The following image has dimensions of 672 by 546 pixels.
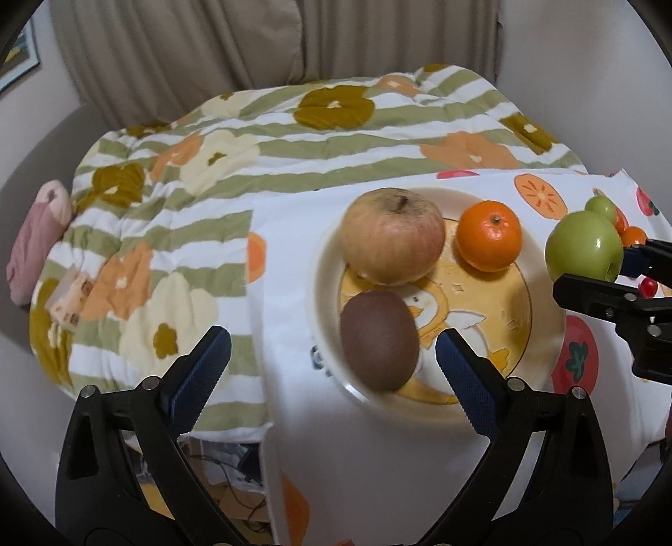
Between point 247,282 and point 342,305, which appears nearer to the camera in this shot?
point 342,305

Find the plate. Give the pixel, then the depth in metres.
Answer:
(542, 336), 0.142 metres

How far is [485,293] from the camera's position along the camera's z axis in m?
0.182

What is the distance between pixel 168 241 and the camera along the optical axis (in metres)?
0.542

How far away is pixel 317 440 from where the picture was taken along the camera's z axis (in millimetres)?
139

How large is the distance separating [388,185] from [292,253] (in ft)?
0.458

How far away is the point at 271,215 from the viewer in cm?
27.0

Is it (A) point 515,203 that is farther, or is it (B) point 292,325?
(A) point 515,203

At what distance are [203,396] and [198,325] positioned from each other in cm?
40.0

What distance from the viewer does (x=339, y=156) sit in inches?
24.70

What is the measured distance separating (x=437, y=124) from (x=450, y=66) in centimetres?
49.0

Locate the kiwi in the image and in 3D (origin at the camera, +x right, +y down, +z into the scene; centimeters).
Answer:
[377, 339], at (2.5, 4.7, 14.1)

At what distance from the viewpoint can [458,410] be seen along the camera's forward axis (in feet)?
0.420

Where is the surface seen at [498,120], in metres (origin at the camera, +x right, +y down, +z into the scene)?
(0.616, -0.509, 0.720)

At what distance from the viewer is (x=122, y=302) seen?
0.421 metres

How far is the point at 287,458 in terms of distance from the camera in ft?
0.428

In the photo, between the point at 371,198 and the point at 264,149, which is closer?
the point at 371,198

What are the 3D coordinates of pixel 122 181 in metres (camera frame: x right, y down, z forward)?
(-0.704, -0.254, 0.621)

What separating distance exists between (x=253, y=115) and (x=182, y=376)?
38.05 inches
